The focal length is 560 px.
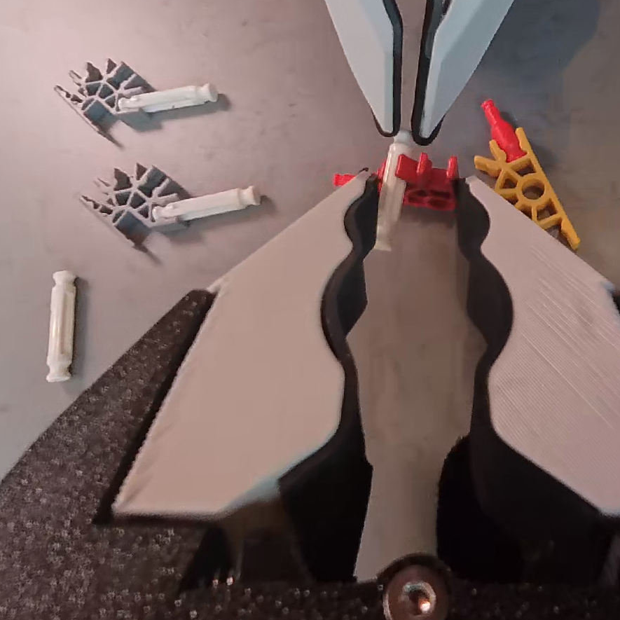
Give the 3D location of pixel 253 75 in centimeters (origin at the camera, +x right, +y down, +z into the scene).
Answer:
(-1.7, -8.1, 19.1)

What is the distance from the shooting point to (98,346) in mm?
192

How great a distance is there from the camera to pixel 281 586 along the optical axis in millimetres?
59

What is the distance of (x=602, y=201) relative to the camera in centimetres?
14.0

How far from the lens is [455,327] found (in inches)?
5.93

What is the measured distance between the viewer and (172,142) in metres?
0.20

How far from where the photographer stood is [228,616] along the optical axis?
57 millimetres

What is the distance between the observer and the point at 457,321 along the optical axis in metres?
0.15

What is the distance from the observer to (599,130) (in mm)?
143

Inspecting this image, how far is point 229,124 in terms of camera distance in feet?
0.62
